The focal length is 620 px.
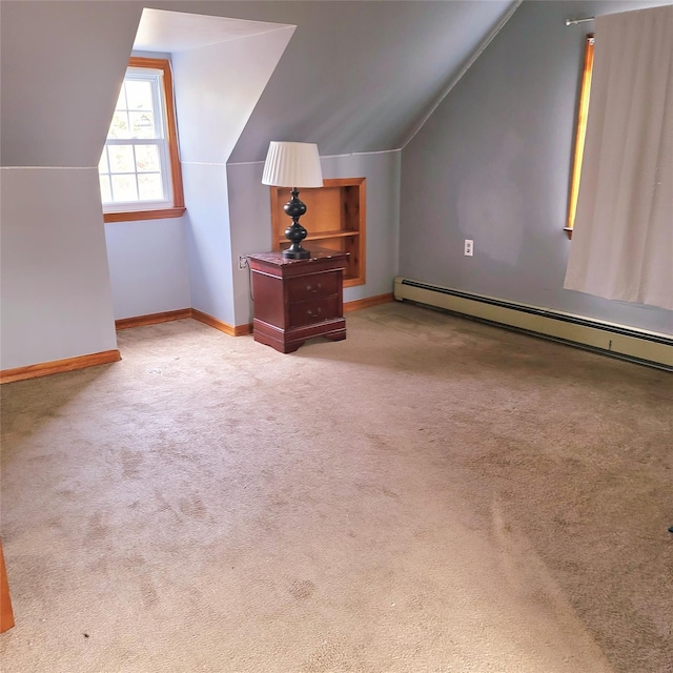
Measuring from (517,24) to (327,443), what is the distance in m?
2.89

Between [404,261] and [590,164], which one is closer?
[590,164]

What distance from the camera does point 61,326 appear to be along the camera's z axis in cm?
349

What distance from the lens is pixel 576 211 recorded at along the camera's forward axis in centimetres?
353

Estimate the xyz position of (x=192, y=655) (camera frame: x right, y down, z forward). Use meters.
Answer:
(-0.37, 0.82, 1.59)

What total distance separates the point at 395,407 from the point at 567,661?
5.18 feet

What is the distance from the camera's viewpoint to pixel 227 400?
3.15 metres

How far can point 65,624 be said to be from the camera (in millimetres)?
1699

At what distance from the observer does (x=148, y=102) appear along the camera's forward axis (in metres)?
4.23

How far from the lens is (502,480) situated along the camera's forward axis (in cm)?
238

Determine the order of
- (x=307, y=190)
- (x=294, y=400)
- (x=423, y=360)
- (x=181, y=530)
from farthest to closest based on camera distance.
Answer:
(x=307, y=190), (x=423, y=360), (x=294, y=400), (x=181, y=530)

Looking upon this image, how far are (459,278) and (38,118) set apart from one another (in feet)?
9.58

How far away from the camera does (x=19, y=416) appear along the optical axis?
9.72 ft

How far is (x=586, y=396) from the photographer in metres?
3.13

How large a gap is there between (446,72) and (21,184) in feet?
8.82

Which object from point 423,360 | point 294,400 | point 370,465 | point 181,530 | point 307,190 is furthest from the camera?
point 307,190

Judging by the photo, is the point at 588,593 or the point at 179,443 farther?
the point at 179,443

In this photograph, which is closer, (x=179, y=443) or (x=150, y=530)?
(x=150, y=530)

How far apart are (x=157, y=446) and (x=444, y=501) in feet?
4.12

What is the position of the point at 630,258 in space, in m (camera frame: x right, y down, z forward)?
(1.60, -0.43, 3.37)

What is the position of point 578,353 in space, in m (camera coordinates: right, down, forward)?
(1.47, 0.11, 3.75)

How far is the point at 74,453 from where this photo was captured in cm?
263

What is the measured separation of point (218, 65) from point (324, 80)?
0.66 metres
